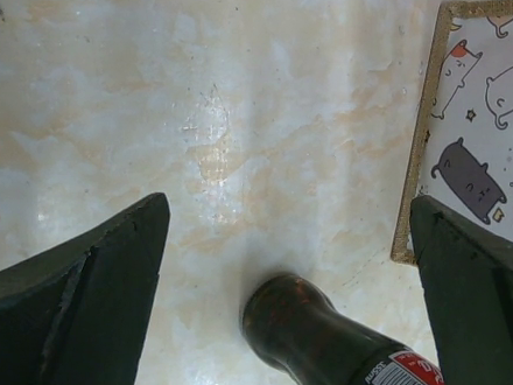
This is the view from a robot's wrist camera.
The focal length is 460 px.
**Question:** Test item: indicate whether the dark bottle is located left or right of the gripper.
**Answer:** Right.

